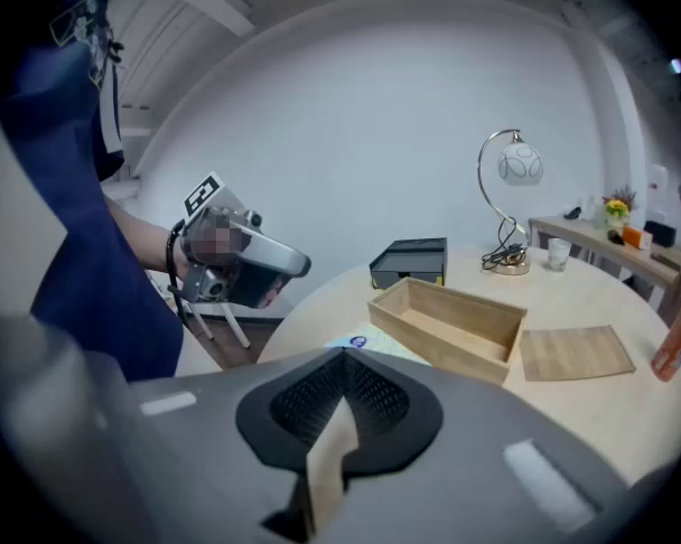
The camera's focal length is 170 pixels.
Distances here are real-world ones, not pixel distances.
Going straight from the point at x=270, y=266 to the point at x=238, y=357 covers one hundred sixty-six centimetres.
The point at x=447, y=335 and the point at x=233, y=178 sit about one hundred sixty-nine centimetres from each other.
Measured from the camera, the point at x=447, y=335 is twenty-seven centimetres away.
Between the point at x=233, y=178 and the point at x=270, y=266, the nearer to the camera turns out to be the point at x=270, y=266.
